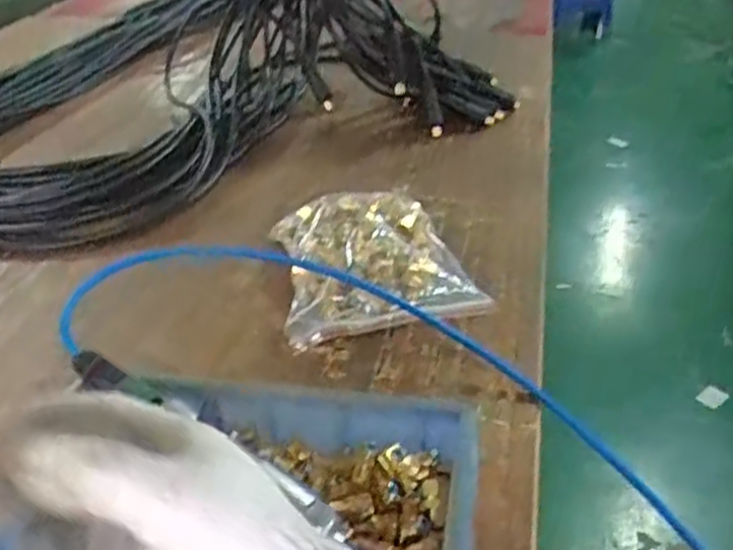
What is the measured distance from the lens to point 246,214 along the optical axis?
96.4 cm

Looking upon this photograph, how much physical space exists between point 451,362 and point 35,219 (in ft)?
1.813

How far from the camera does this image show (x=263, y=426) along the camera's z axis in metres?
0.541

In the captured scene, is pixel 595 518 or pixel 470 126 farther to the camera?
pixel 595 518

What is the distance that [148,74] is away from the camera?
1.277 meters

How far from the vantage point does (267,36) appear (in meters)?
1.306

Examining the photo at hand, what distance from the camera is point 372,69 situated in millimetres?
1164

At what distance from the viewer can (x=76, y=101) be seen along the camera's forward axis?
1.310 meters

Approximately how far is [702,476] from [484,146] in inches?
39.47

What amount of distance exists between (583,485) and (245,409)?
0.979m

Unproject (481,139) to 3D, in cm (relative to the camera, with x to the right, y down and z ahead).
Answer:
(17.7, -20.9, 116.2)

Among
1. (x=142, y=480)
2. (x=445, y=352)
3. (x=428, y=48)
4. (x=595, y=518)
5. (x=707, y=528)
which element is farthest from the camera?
(x=707, y=528)

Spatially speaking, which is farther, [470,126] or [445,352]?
[470,126]

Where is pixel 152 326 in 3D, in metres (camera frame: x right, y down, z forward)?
(-0.203, 0.049, 0.719)

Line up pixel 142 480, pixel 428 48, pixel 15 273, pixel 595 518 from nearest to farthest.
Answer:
pixel 142 480
pixel 15 273
pixel 428 48
pixel 595 518

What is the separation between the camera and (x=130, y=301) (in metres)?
0.728

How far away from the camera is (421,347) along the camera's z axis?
2.362ft

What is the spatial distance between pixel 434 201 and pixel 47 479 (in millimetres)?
721

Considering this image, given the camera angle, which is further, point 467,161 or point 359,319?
point 467,161

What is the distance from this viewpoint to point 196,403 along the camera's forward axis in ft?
1.737

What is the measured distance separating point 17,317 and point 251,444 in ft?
1.149

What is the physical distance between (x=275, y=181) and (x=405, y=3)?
2.067ft

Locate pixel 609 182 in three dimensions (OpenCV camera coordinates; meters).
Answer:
(0.849, -0.324, 2.635)
